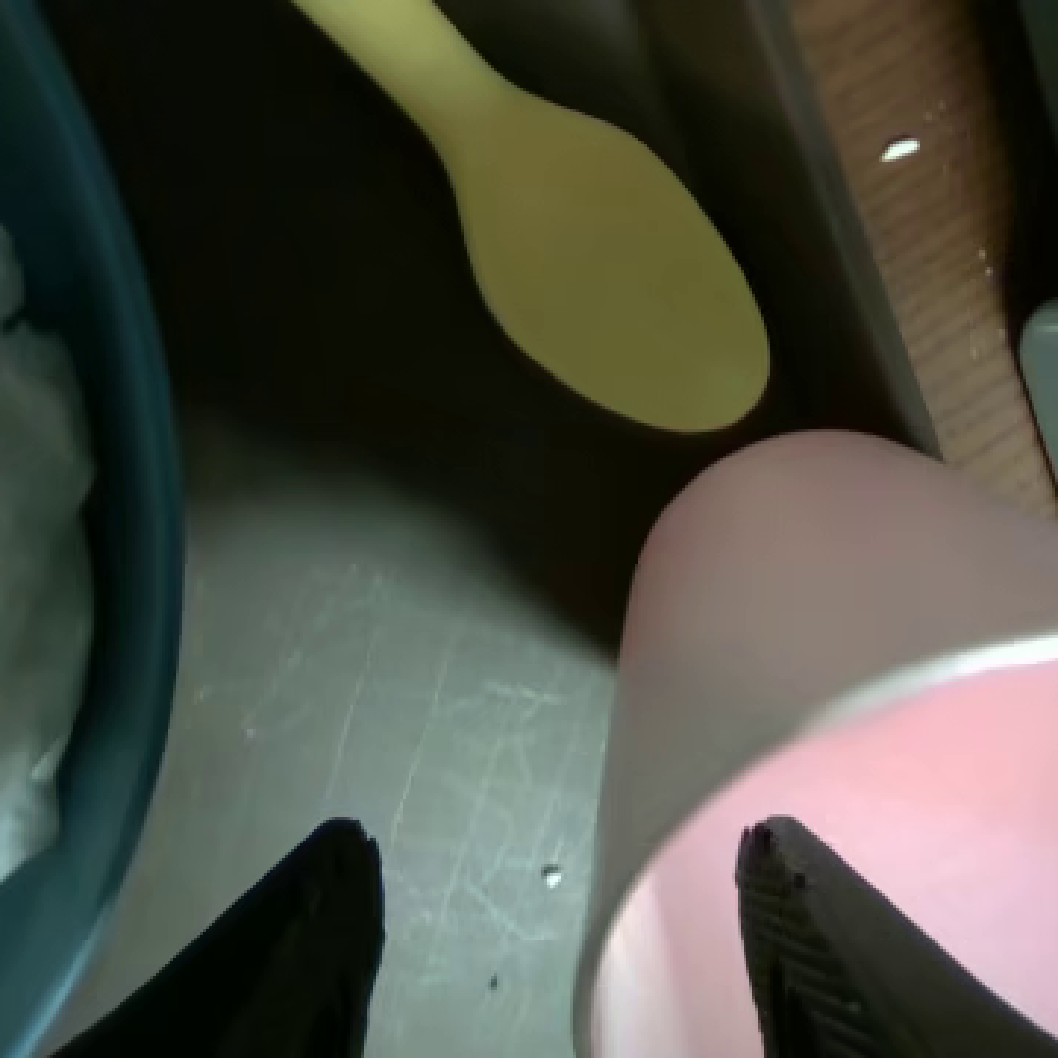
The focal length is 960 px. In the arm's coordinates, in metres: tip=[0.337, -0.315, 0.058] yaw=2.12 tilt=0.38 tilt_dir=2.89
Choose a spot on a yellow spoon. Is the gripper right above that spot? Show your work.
Yellow spoon: pixel (589, 239)
Spot straight below the gripper: (440, 669)
Offset right in the image: about 0.020 m
Offset up in the image: about 0.066 m
Image right, in the arm's axes = (cos(yaw), sin(yaw)) = (cos(2.12), sin(2.12)) = (-0.522, 0.853)
Image up, in the arm's axes = (-sin(yaw), cos(yaw)) = (-0.853, -0.522)
Move = offset right * image right + offset up * image up = 0.020 * (-0.522, 0.853) + 0.066 * (-0.853, -0.522) = (-0.067, -0.017) m
Target = tip + move = (0.337, -0.315) + (-0.067, -0.017) = (0.270, -0.332) m
Length of the move = sqrt((-0.067)^2 + (-0.017)^2) = 0.069 m
Lined up (within 0.02 m)? 0.069 >= 0.02, so no
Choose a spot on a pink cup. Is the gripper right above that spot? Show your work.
Pink cup: pixel (930, 768)
Spot straight below the gripper: (440, 669)
Offset right in the image: about 0.064 m
Offset up in the image: about -0.008 m
Image right, in the arm's axes = (cos(yaw), sin(yaw)) = (cos(2.12), sin(2.12)) = (-0.522, 0.853)
Image up, in the arm's axes = (-sin(yaw), cos(yaw)) = (-0.853, -0.522)
Move = offset right * image right + offset up * image up = 0.064 * (-0.522, 0.853) + (-0.008) * (-0.853, -0.522) = (-0.027, 0.059) m
Target = tip + move = (0.337, -0.315) + (-0.027, 0.059) = (0.310, -0.256) m
Length of the move = sqrt((-0.027)^2 + 0.059^2) = 0.065 m
Lined up (within 0.02 m)? 0.065 >= 0.02, so no
